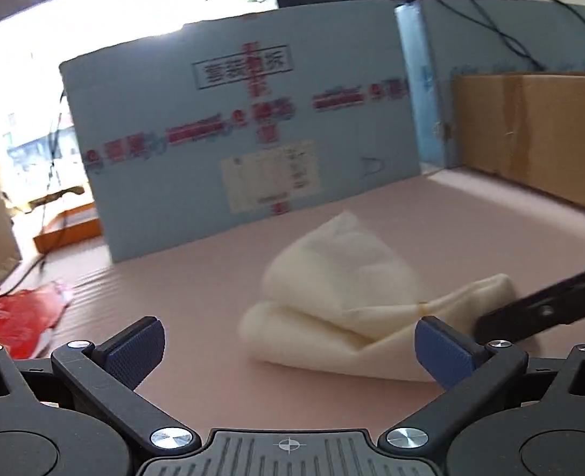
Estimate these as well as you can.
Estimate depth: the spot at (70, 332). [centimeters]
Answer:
Estimated at 34.5 cm.
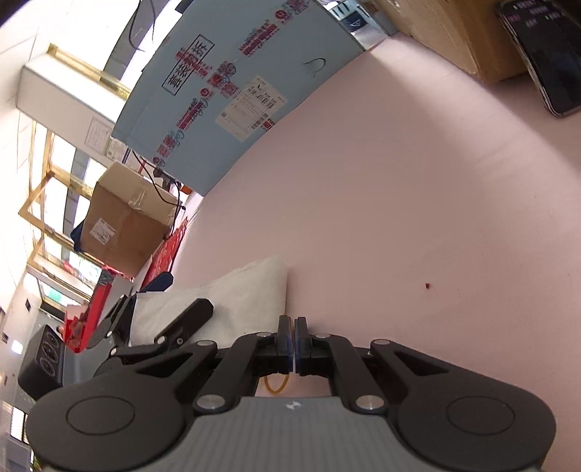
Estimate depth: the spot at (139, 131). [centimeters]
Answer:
Estimated at 46.1 cm.
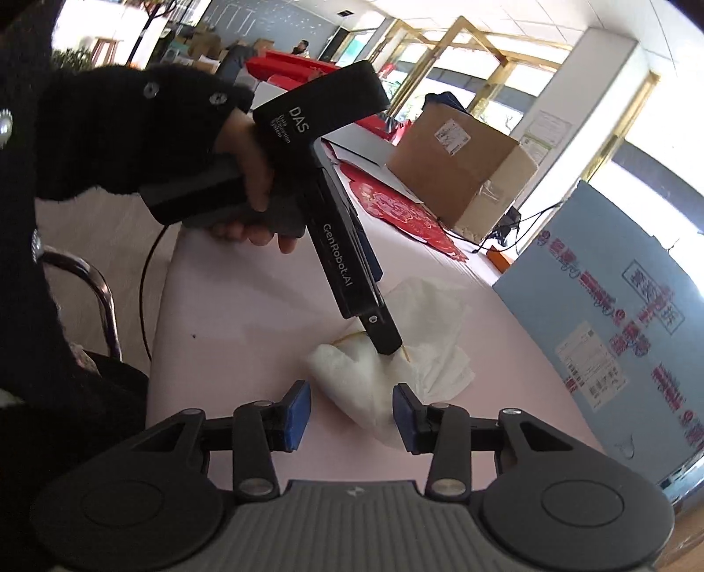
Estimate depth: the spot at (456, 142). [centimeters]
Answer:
Estimated at 75.9 cm.
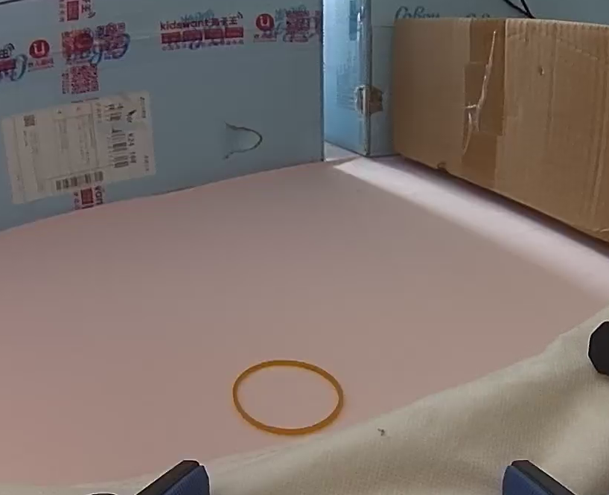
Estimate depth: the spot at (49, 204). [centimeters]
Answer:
Estimated at 44.0 cm.
